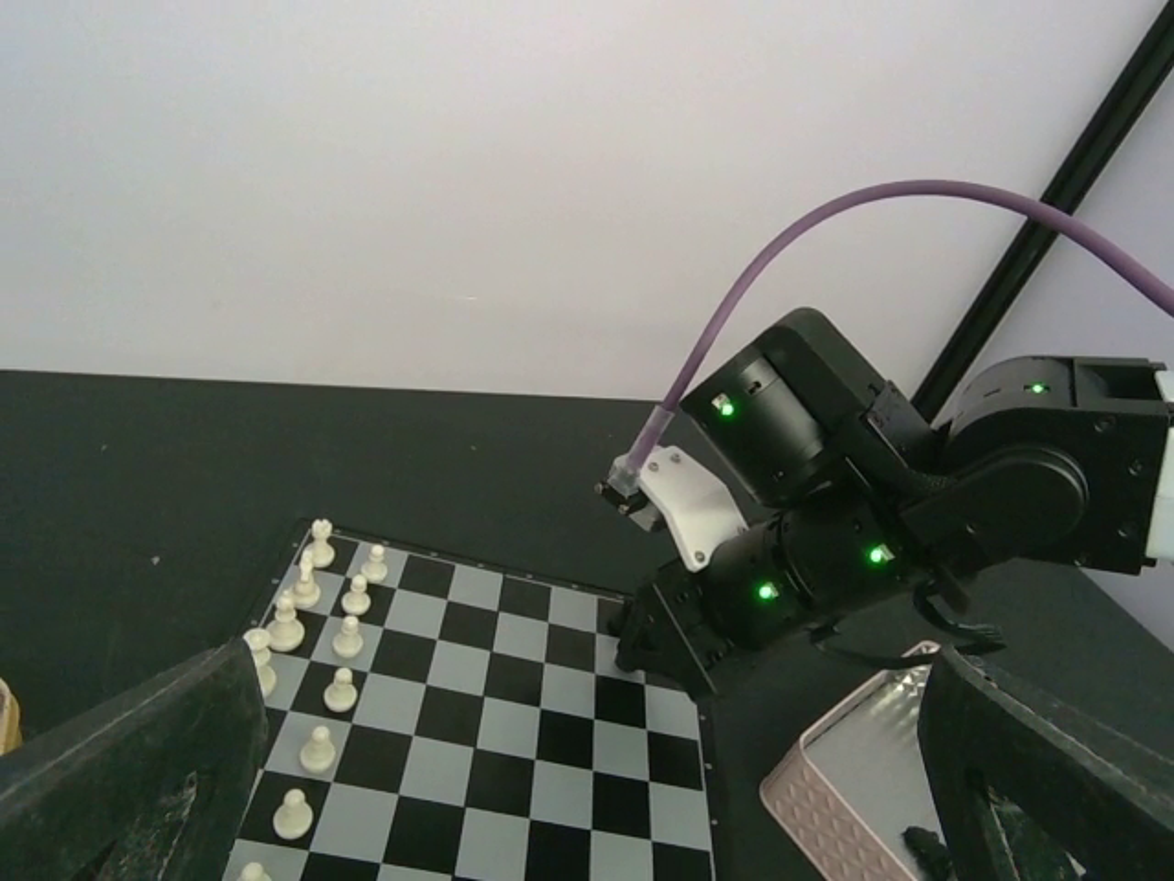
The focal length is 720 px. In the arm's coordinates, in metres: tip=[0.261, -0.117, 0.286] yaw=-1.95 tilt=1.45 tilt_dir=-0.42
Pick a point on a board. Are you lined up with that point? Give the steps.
Board: at (503, 757)
Going straight down, the gripper lands: below the picture
Gap right in the picture ≈ 0.028 m
Gap up in the picture ≈ 0.161 m
Picture right, in the arm's axes = (cos(yaw), sin(yaw)) = (cos(-1.95), sin(-1.95)) = (-0.370, -0.929)
Picture up, in the arm's axes = (-sin(yaw), cos(yaw)) = (0.929, -0.370)
Move = gap right · picture right + gap up · picture up = 0.028 · (-0.370, -0.929) + 0.161 · (0.929, -0.370) = (0.139, -0.086) m
Goal = tip + move = (0.261, -0.117) + (0.139, -0.086) = (0.400, -0.203) m
Distance to move = √(0.139² + (-0.086)²) = 0.163 m
Lined up (within 0.02 m)? 0.163 ≥ 0.02, so no
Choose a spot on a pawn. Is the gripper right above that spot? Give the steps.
Pawn: at (296, 815)
Going straight down, the gripper lands: below the picture
Gap right in the picture ≈ -0.061 m
Gap up in the picture ≈ 0.110 m
Picture right, in the arm's axes = (cos(yaw), sin(yaw)) = (cos(-1.95), sin(-1.95)) = (-0.370, -0.929)
Picture up, in the arm's axes = (-sin(yaw), cos(yaw)) = (0.929, -0.370)
Move = gap right · picture right + gap up · picture up = -0.061 · (-0.370, -0.929) + 0.110 · (0.929, -0.370) = (0.125, 0.016) m
Goal = tip + move = (0.261, -0.117) + (0.125, 0.016) = (0.386, -0.101) m
Distance to move = √(0.125² + 0.016²) = 0.126 m
Lined up (within 0.02 m)? 0.126 ≥ 0.02, so no
